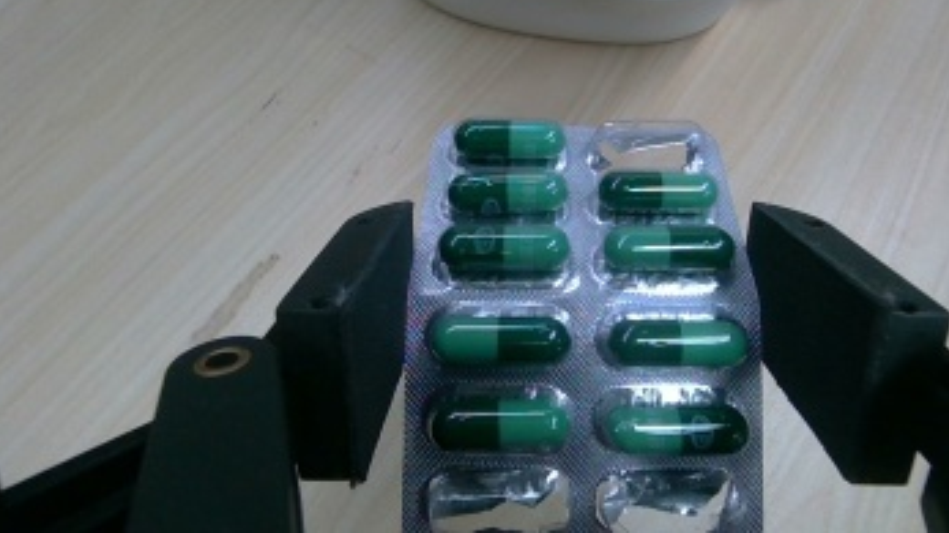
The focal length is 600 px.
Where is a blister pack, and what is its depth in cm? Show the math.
Position in the image: (581, 425)
Opposite edges: (411, 326), (758, 326)
Span in the image = 758 - 411 = 347 px
Physical span ≈ 5.0 cm
Depth = focal length * physical span / span in the image = 600 * 5.0 / 347 = 8.6 cm
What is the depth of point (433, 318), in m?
0.082
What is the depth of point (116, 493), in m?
0.062
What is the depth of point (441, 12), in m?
0.294
